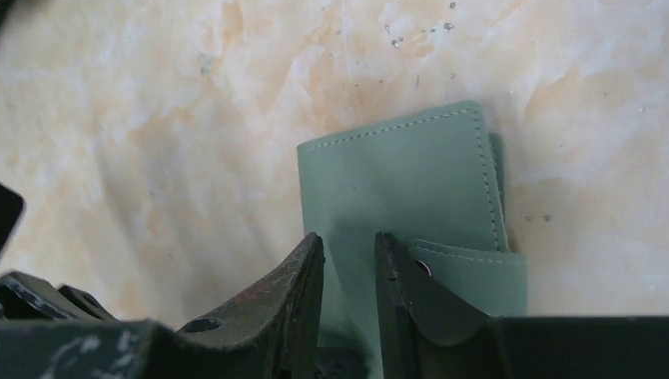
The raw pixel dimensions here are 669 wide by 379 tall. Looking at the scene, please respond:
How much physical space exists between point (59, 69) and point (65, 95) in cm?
1.9

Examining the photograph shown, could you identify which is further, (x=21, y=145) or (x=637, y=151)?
(x=21, y=145)

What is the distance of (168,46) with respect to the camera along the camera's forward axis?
0.763ft

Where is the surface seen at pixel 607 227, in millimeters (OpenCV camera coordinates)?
(84, 12, 127)

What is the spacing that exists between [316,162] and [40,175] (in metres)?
0.23

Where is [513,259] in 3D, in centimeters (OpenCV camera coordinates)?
(5.6, 2.2, 13.1)

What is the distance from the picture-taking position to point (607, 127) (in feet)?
0.42

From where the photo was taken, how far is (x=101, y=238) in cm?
26.3

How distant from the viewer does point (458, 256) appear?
0.14 meters

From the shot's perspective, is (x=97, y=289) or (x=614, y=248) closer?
(x=614, y=248)

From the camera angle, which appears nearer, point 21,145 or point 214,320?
point 214,320

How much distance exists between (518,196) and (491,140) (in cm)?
2.1

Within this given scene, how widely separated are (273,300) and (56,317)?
93mm

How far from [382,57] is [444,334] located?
125 mm

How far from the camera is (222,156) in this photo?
21.2 cm

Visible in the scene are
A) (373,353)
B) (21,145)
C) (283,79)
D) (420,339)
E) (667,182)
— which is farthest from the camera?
(21,145)

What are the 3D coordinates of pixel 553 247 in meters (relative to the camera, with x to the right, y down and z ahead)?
(0.071, 0.019, 0.136)

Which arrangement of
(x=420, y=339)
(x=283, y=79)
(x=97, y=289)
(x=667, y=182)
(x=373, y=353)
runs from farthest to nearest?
(x=97, y=289) → (x=283, y=79) → (x=373, y=353) → (x=667, y=182) → (x=420, y=339)

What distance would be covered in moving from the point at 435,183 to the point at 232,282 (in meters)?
0.12

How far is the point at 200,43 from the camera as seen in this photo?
22.0 centimetres

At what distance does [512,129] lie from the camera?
0.466 ft

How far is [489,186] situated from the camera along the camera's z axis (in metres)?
0.13

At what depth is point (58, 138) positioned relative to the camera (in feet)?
0.94
